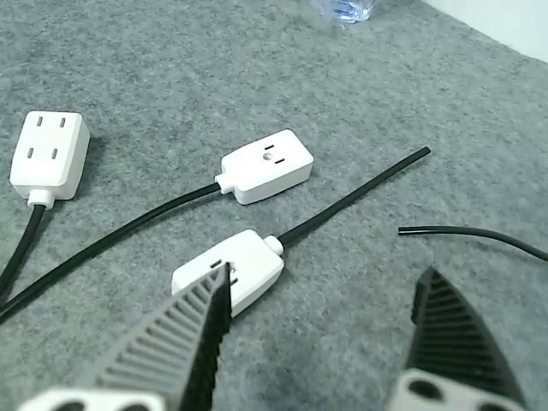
Input: Next, the distance between pixel (247, 156) and the white four-slot block @ (50, 154). No need to be exact. Spell it out.
Output: four inches
Input: Next, the distance between pixel (130, 362) and pixel (52, 266). No need to be exact. Spell it out.
Output: five inches
Input: Next, the distance between pixel (289, 61) and pixel (383, 265). No need to be exact. Spell it out.
Output: seven inches
